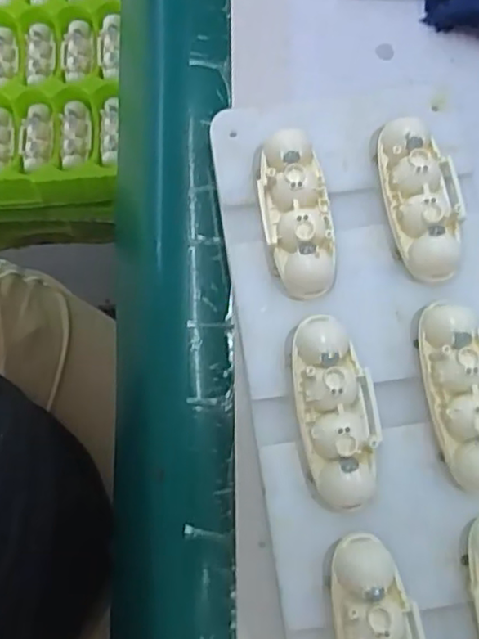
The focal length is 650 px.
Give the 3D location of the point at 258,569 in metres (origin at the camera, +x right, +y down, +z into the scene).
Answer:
(0.007, 0.088, 0.242)

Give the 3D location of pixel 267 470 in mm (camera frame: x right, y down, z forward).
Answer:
(9, 51, 230)

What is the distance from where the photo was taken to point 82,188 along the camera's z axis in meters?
0.486

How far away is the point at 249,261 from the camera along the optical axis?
0.799 feet

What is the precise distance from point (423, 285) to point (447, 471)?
6.6cm

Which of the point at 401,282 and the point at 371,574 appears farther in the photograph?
the point at 401,282

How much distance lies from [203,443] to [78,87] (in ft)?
1.167

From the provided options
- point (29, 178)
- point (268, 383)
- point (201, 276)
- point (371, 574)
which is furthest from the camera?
point (29, 178)

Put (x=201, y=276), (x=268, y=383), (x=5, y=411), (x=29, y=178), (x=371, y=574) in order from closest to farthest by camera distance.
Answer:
(x=371, y=574)
(x=268, y=383)
(x=201, y=276)
(x=5, y=411)
(x=29, y=178)

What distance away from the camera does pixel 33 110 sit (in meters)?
0.502

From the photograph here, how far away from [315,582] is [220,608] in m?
0.039

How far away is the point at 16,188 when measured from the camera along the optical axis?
0.494 metres

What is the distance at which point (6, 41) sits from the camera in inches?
20.53

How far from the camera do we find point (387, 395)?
0.237 m

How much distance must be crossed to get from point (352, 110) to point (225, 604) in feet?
0.634

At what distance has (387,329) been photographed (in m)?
0.238

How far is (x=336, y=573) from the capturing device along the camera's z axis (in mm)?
219

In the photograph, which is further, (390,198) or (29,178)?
(29,178)

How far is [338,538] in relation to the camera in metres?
0.226

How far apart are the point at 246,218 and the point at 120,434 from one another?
0.446 ft

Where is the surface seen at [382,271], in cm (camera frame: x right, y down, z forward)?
(5.3, -1.9, 24.4)

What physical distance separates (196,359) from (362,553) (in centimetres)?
9.1
